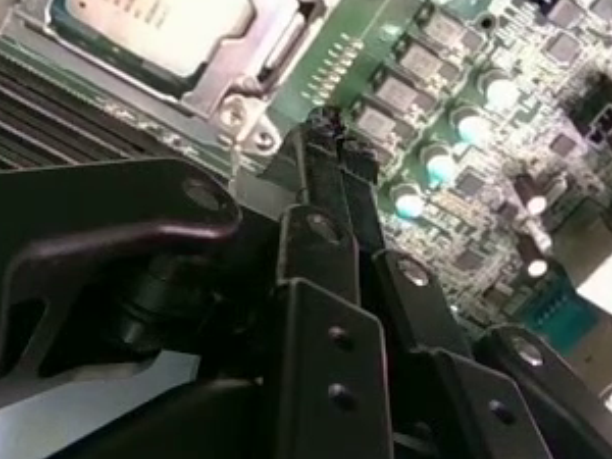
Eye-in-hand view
In this image, the depth of pixel [580, 388] is roughly 4.6 inches.
Pixel [527, 390] is at a depth of 4.4 inches.
Measured from the camera, pixel [570, 78] sits behind pixel [404, 368] by 4.6 inches.
Pixel [64, 227] has a depth from the camera of 3.5 inches.
From the viewpoint of this photo, pixel [443, 76] is 8.7 inches away.
Pixel [284, 72] lies at roughly 8.5 inches from the camera.
As the crow flies, pixel [580, 388] to pixel [404, 368] is 1.1 inches.
The distance separating pixel [284, 72] and pixel [443, 76] is roughly 1.7 inches.
